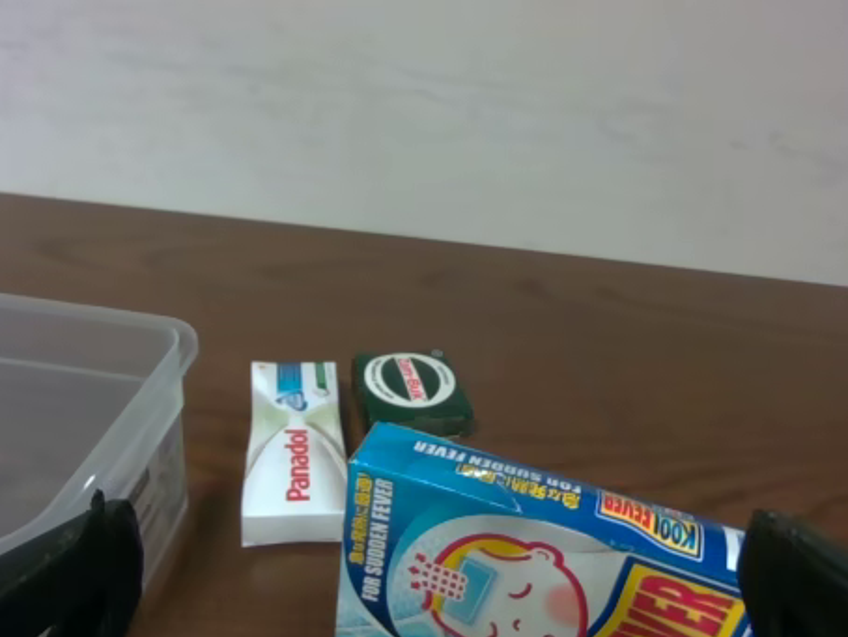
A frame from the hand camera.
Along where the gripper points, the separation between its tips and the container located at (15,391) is 179 mm.
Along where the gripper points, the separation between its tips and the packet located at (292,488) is 156 mm.
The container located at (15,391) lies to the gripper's left.
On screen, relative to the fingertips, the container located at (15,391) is higher.
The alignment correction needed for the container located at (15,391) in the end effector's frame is 206 mm left and 75 mm down.
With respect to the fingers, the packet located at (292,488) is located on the left.
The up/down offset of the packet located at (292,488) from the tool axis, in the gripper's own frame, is 112 mm down.
